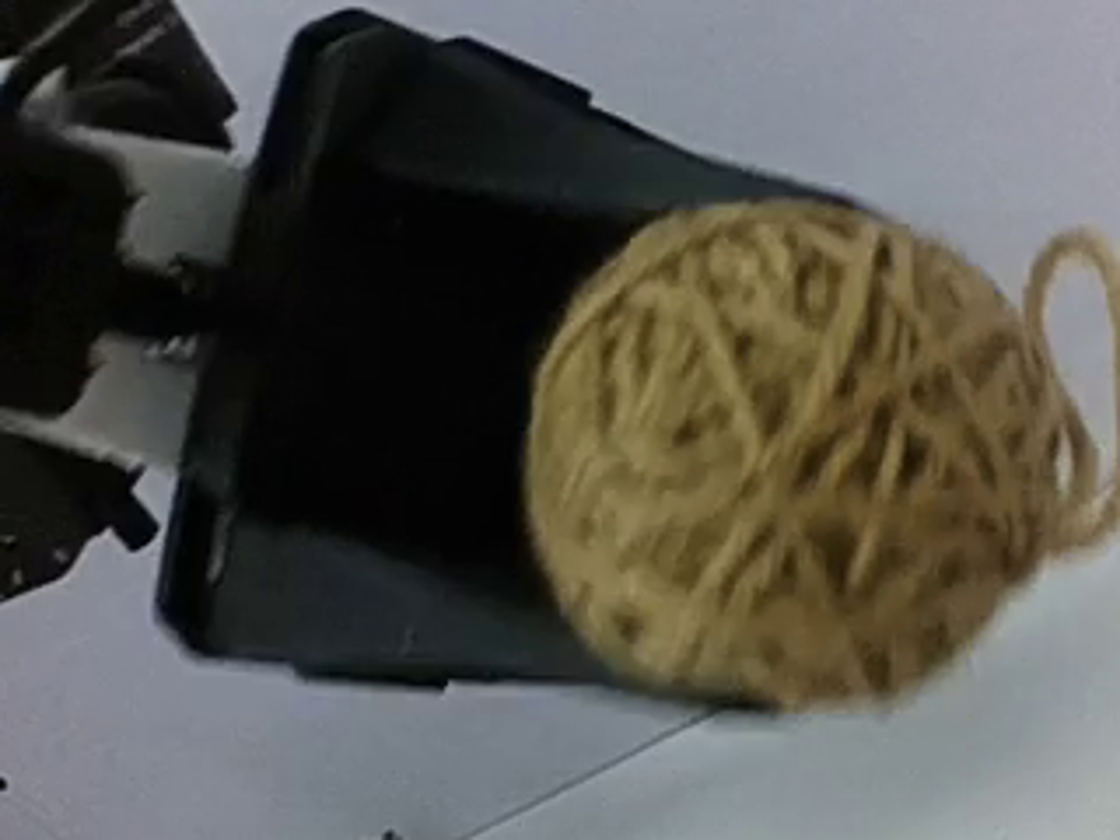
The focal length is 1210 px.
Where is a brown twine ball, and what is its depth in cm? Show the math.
Location: (806, 449)
Edge pixels: (808, 701), (861, 214)
Size in pixels = √((861 − 808)² + (701 − 214)²) = 490 px
Physical size ≈ 4.7 cm
Distance from the camera = focal length × physical size ÷ size in pixels = 1210 × 4.7 ÷ 490 = 11.6 cm
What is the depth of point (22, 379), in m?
0.129
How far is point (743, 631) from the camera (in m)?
0.108
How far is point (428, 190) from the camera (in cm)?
14.9
